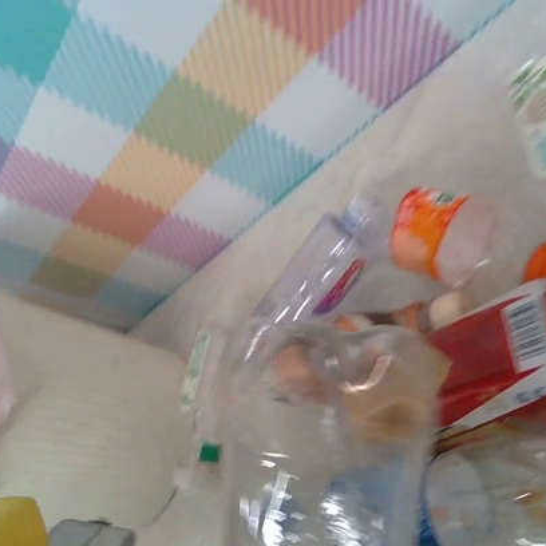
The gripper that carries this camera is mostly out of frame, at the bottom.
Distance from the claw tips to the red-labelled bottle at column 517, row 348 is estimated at 187 mm.
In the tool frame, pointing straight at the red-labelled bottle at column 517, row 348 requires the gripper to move down.
